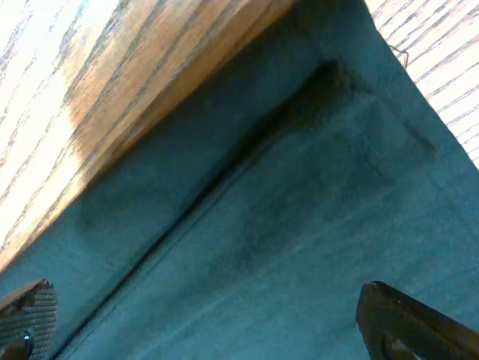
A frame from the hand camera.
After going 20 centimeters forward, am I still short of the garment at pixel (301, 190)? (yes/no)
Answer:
No
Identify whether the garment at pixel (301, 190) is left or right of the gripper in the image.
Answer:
right
